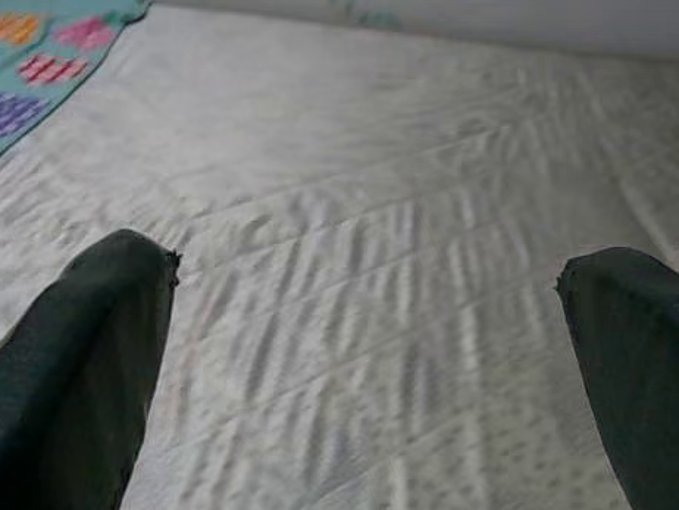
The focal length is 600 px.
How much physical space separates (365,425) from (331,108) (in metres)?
0.623

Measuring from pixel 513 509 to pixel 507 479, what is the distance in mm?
25

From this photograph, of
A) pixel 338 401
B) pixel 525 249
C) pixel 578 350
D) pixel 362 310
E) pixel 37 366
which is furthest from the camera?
pixel 525 249

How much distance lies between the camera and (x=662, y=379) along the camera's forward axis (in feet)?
0.248

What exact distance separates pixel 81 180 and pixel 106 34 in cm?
52.4

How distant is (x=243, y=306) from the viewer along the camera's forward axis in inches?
24.74

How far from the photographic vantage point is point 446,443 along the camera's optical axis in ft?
1.722

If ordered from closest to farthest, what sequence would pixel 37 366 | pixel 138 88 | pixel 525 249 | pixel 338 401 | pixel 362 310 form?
pixel 37 366 < pixel 338 401 < pixel 362 310 < pixel 525 249 < pixel 138 88

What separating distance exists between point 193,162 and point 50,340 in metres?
0.808

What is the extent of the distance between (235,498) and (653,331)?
445 mm

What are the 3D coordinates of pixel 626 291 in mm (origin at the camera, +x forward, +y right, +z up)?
(84, 40, -5)

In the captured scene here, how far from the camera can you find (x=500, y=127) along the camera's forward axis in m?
1.006

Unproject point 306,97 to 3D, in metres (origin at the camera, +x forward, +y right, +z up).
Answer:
(1.030, -0.058, 0.273)

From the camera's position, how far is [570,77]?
119.3 cm

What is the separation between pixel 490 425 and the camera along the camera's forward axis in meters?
0.544

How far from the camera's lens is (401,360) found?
23.32 inches

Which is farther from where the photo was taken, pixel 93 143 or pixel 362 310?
pixel 93 143

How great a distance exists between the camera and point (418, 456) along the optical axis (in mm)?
512

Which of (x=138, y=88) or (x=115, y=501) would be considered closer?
(x=115, y=501)

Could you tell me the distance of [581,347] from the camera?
10.1cm

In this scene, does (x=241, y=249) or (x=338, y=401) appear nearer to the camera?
(x=338, y=401)

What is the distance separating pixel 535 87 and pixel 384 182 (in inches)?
19.19

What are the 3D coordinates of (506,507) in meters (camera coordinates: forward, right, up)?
(0.485, 0.132, -0.201)
